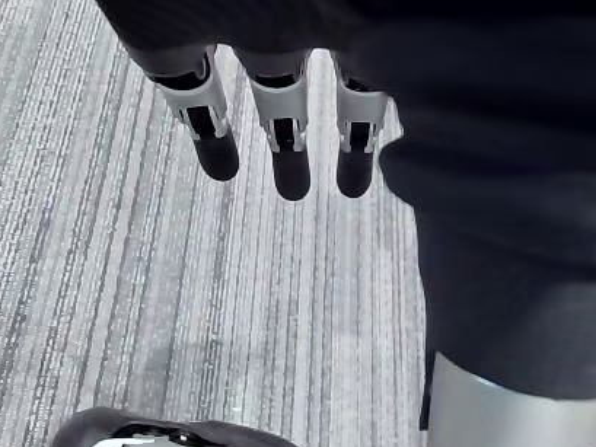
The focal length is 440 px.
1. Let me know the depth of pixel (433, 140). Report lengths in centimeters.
Looks like 6cm.
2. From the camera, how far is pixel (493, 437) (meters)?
0.07m.
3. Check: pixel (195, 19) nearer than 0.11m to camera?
Yep
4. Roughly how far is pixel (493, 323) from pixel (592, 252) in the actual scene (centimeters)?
It's about 2cm.
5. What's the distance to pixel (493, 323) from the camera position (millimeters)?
Depth: 60mm.
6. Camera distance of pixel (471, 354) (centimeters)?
The depth is 7cm.
